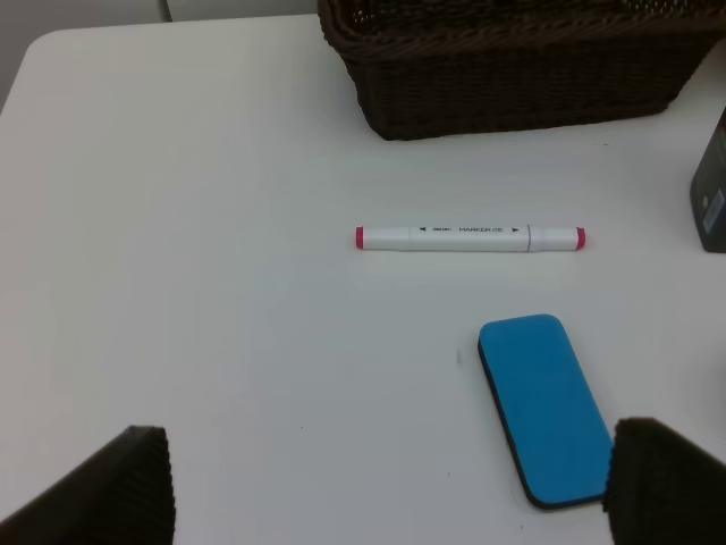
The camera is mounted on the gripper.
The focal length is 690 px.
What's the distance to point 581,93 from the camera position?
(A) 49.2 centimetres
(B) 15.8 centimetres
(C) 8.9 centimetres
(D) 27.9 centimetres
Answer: (A) 49.2 centimetres
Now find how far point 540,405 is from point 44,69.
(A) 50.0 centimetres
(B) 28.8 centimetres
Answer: (A) 50.0 centimetres
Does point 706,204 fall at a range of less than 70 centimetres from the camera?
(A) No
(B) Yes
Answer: (B) Yes
